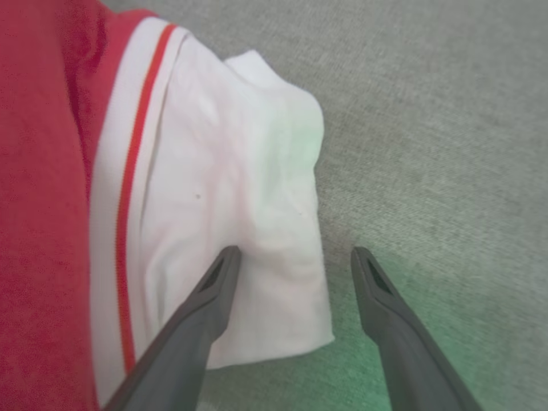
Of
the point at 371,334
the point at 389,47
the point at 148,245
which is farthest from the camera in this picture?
the point at 389,47

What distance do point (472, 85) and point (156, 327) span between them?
6.72 inches

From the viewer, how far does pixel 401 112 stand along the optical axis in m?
0.124

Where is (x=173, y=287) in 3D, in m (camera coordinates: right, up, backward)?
(-0.035, -0.029, -0.101)

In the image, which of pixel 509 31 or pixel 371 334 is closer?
pixel 371 334

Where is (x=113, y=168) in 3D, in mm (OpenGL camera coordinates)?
(-56, 13, -102)

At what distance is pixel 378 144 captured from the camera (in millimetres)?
119

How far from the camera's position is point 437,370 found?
0.059 m

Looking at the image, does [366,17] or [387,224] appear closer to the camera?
[387,224]

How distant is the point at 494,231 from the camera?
4.26 inches

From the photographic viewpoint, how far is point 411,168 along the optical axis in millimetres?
116

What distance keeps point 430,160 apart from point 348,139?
36 millimetres

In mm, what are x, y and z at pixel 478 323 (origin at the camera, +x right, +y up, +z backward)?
(77, -45, -101)

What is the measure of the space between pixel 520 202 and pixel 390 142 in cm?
6.0

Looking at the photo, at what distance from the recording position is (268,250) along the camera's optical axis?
0.096 m

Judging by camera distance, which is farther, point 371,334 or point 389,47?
point 389,47

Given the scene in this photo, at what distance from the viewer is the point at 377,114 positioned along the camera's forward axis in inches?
4.87

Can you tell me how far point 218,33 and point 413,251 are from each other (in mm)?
134

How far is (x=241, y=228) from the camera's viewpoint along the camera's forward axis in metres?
0.099

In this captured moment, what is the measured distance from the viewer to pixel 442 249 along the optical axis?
107 millimetres

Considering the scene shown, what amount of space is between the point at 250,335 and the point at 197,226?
0.139 feet

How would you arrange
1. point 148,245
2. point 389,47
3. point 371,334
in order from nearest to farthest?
point 371,334
point 148,245
point 389,47

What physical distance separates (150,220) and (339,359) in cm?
8.5
